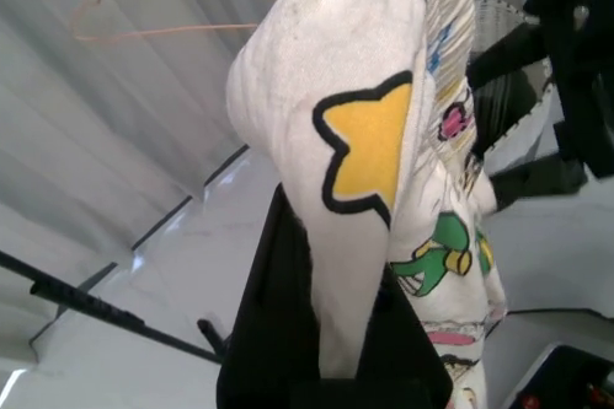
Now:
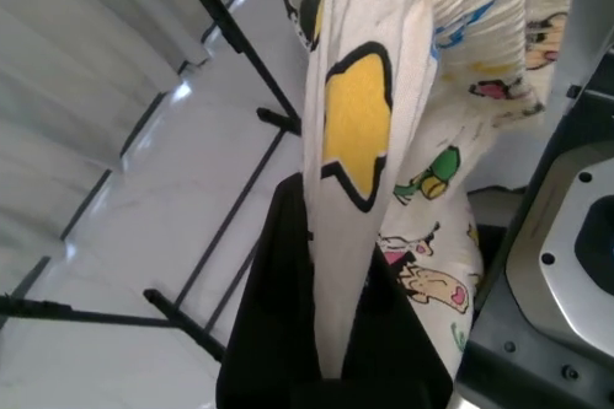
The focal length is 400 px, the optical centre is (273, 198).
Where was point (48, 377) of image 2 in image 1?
[87, 379]
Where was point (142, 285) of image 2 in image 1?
[197, 314]
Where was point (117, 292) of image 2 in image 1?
[171, 314]
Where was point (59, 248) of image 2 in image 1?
[128, 258]
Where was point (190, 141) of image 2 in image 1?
[272, 188]
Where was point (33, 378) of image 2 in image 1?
[73, 376]
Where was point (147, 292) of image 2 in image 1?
[200, 322]
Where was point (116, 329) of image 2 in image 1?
[162, 350]
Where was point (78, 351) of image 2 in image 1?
[121, 361]
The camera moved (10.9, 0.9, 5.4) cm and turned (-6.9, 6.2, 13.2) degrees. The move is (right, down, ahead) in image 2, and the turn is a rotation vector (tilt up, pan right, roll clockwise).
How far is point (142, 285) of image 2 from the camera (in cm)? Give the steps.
In image 1: (197, 314)
Lens distortion: small
Corrected for the turn = (197, 314) rotated by (6.9, -6.2, -13.2) degrees = (178, 285)
Parallax in x = 178 - 142 = 36 px
Pixels from centre = 178 - 273 = -95 px
Depth = (focal length × move right - pixels from centre × move ahead) / parallax = (400 × 10.9 - (-95) × 5.4) / 36 = (4360 - (-513)) / 36 = 4873 / 36 = 135.4 cm
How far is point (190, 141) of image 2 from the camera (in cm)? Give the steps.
In image 1: (272, 188)
Lens distortion: small
Corrected for the turn = (272, 188) rotated by (6.9, -6.2, -13.2) degrees = (221, 145)
Parallax in x = 221 - 190 = 31 px
Pixels from centre = 221 - 273 = -52 px
Depth = (focal length × move right - pixels from centre × move ahead) / parallax = (400 × 10.9 - (-52) × 5.4) / 31 = (4360 - (-280.8)) / 31 = 4640.8 / 31 = 149.7 cm
